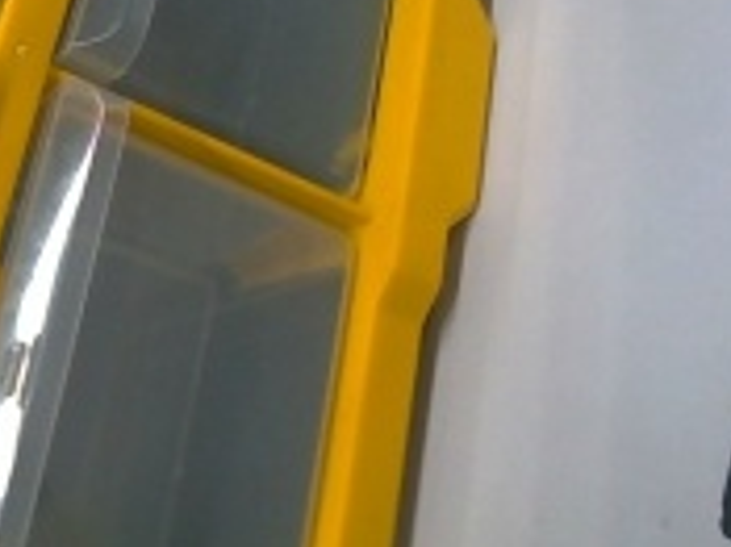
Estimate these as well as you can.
Prompt: In this picture, how far from the camera is the spot at <311, 185> (cm)?
Response: 21 centimetres

Prompt: The spot at <678, 119> is how far from the camera (cm)?
Response: 19 centimetres

Prompt: In this picture, how far from the camera is the spot at <632, 298> (cm)?
Response: 19 centimetres

Prompt: How far away from the viewer does the spot at <469, 503> sit (cm)?
Response: 20 centimetres

Prompt: Please give distance of the spot at <469, 503> from the spot at <311, 185>. Give it in cm.
Response: 8 centimetres

Prompt: Estimate depth: the spot at <611, 319>. Give it in cm.
Response: 19 centimetres

